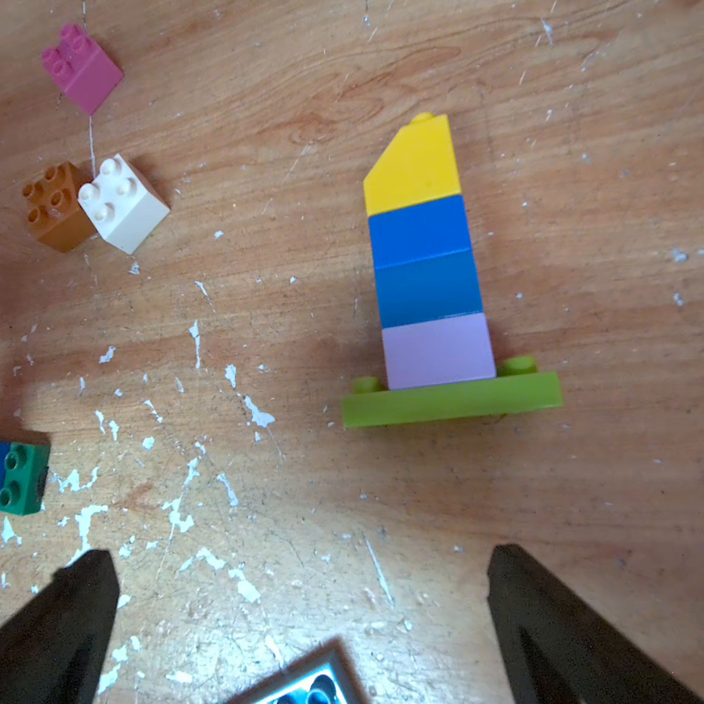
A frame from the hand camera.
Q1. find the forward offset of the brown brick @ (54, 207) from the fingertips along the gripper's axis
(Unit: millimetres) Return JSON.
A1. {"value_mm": 148}

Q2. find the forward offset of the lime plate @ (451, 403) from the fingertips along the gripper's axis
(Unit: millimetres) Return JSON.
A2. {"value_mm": 39}

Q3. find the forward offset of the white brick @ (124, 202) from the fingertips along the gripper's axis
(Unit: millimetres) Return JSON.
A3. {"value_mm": 140}

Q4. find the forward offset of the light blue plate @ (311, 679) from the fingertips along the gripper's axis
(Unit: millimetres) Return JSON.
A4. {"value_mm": 13}

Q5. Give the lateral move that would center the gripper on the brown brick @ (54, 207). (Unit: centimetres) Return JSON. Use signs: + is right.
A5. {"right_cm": -12.9}

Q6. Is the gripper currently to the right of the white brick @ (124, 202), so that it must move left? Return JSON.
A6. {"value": true}

